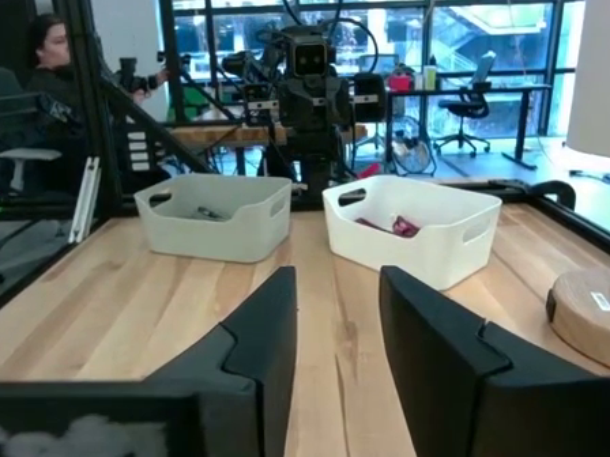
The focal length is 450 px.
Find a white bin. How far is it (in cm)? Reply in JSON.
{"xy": [441, 256], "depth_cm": 45.6}
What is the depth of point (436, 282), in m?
0.474
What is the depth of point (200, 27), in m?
3.697
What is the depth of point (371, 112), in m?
0.594
